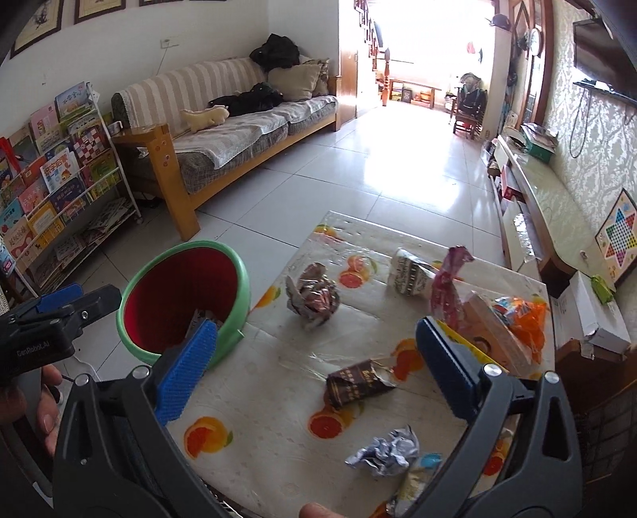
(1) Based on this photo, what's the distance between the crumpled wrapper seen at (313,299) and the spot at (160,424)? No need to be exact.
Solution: 27 cm
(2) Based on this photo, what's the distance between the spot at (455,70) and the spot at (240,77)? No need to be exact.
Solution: 378 cm
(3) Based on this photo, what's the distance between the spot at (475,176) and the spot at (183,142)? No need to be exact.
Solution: 217 cm
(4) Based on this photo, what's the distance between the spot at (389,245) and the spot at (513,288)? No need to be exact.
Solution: 28 cm
